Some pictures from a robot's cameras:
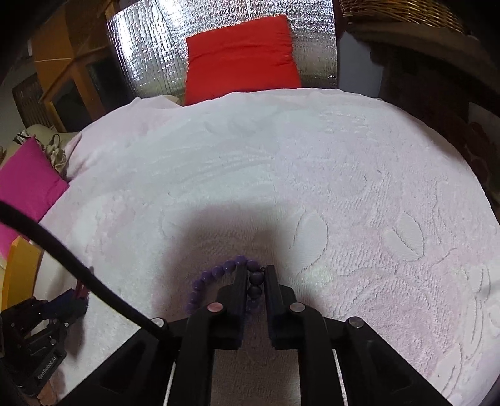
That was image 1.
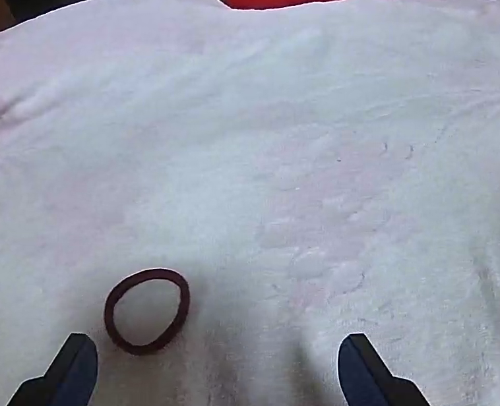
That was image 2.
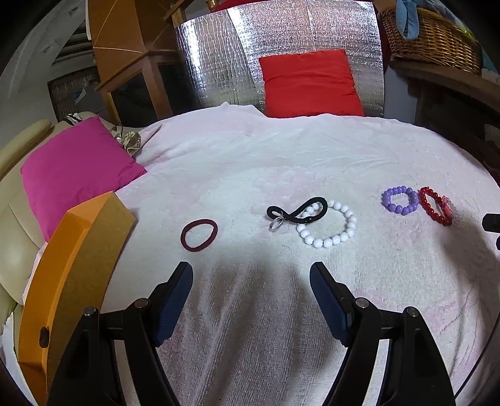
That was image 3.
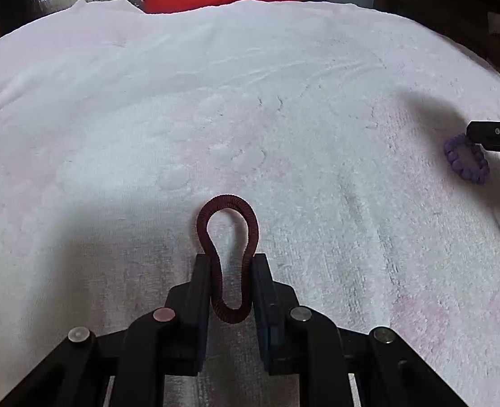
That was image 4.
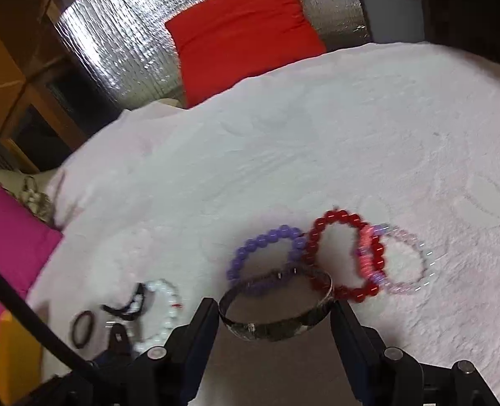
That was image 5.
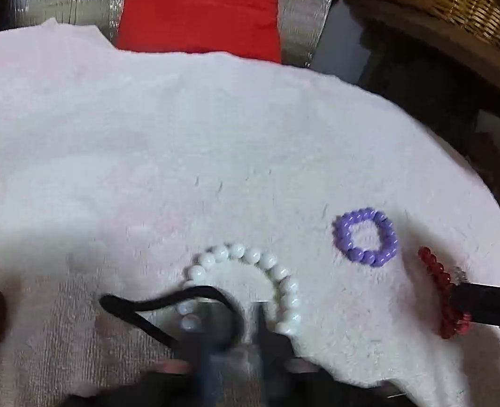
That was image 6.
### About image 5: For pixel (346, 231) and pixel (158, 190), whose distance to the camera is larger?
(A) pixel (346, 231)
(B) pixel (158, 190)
B

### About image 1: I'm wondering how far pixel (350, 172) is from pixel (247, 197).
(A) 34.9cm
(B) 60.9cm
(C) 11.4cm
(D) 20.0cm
C

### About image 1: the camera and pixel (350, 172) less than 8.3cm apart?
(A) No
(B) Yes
A

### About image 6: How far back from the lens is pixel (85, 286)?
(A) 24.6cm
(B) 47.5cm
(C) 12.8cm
C

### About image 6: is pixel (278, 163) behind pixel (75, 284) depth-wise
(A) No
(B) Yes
B

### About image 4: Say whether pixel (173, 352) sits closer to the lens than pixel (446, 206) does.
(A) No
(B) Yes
B

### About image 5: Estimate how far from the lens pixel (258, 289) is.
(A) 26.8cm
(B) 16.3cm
B

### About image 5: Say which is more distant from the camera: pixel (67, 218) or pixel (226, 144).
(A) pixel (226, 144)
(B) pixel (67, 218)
B

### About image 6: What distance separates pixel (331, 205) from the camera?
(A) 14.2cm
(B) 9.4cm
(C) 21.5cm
C

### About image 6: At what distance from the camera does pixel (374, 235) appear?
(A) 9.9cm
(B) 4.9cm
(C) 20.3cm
C

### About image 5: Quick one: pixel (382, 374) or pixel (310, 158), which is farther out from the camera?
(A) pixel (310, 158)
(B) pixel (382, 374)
A

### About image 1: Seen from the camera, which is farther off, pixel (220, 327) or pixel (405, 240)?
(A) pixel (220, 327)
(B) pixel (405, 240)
B

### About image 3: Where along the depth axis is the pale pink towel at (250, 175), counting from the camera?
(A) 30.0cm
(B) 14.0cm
A

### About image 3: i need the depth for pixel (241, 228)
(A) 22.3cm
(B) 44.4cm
A

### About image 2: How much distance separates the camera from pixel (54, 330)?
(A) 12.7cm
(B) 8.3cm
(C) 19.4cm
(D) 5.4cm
C

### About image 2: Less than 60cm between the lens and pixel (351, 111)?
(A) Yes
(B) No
A

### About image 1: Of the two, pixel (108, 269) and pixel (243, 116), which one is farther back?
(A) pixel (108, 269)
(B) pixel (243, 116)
B

